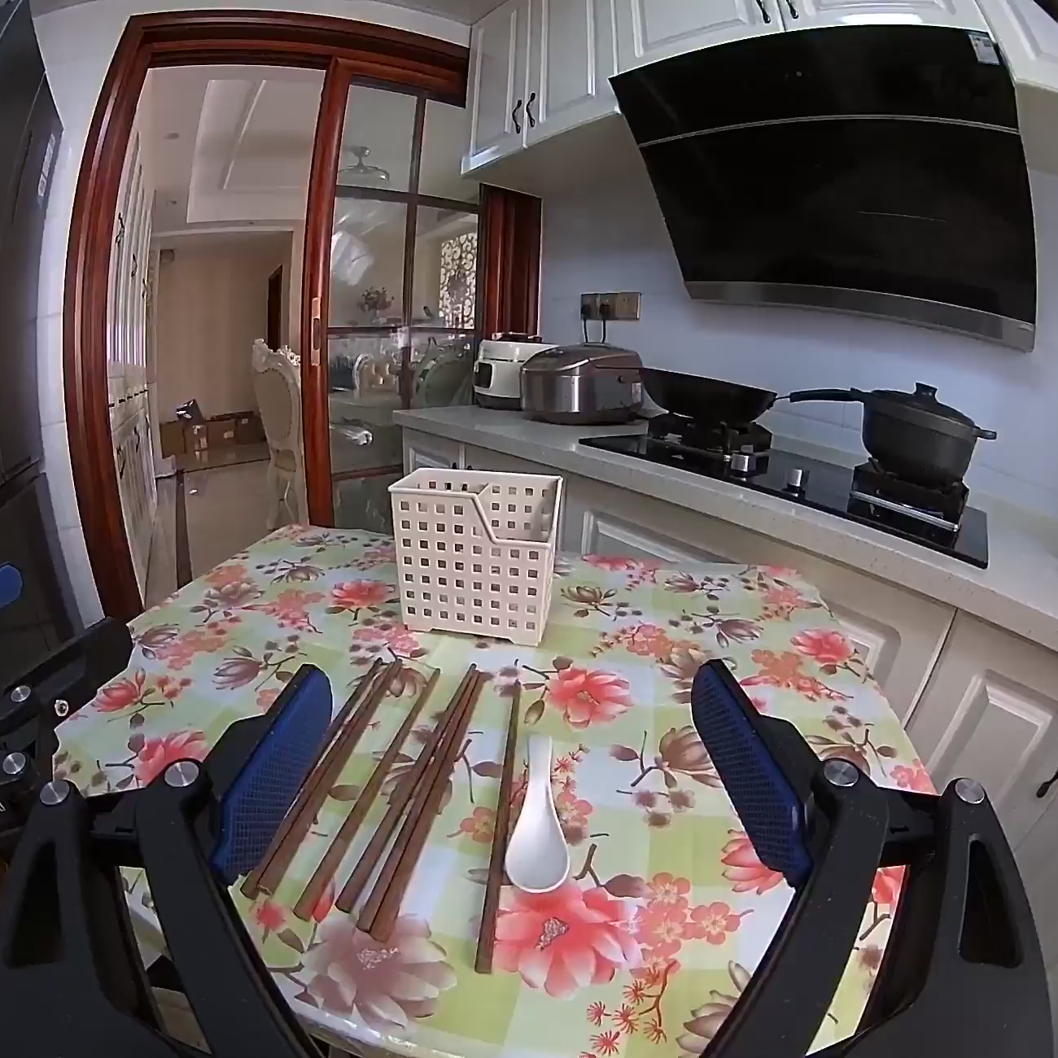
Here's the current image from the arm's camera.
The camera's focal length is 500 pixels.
The white perforated utensil basket measures 150 millimetres across.
As far as I can tell, the table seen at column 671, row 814 is 284 millimetres from the camera.
When the white perforated utensil basket and the white ceramic spoon are compared by camera distance, the farther is the white perforated utensil basket.
